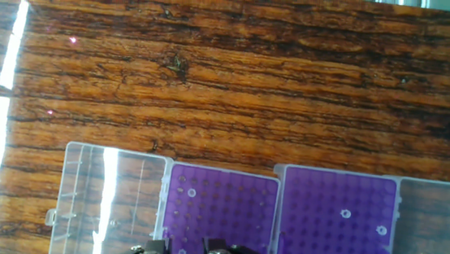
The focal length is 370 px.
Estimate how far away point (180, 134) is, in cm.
31.6
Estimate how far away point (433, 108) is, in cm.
30.9
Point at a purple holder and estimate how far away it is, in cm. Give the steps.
Pixel: (221, 202)
Edges: (165, 209), (273, 221)
Size in pixels = sqrt((273 - 165)^2 + (221 - 209)^2) = 109 px
Actual size: about 8.0 cm
Depth = focal length * actual size / size in pixels = 370 * 8.0 / 109 = 27.2 cm
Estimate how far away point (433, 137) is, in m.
0.309
